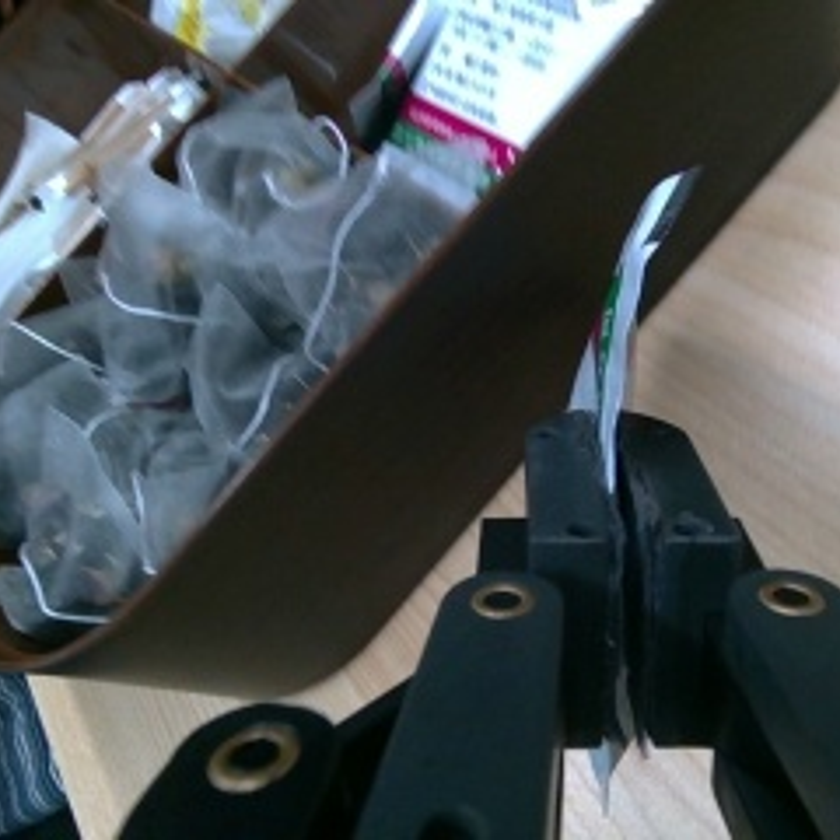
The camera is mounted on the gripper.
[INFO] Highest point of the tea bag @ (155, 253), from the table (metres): 0.06
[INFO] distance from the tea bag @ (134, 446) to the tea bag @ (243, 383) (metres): 0.03
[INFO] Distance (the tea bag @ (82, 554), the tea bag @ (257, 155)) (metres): 0.10
